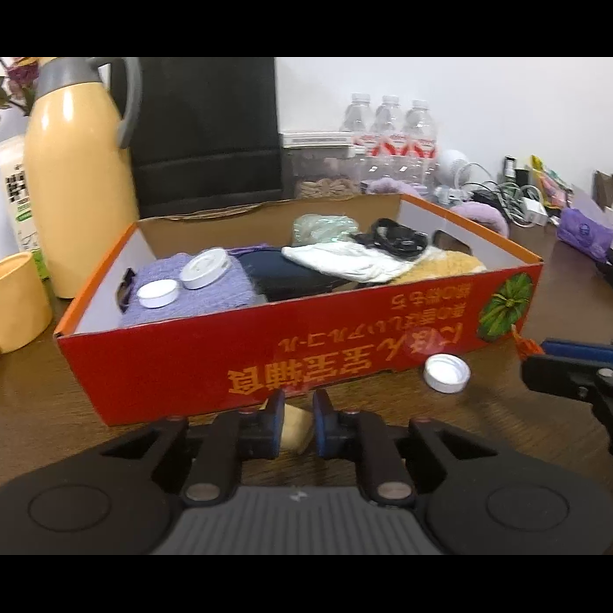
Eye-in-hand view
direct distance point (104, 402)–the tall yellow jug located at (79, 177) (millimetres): 252
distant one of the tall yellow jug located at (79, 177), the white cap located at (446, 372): tall yellow jug
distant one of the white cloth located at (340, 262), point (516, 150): point (516, 150)
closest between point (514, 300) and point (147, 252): point (514, 300)
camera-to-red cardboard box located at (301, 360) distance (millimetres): 175
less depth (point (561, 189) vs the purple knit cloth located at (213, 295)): purple knit cloth located at (213, 295)
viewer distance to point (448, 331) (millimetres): 200
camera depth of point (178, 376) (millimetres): 158
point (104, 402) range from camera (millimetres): 154
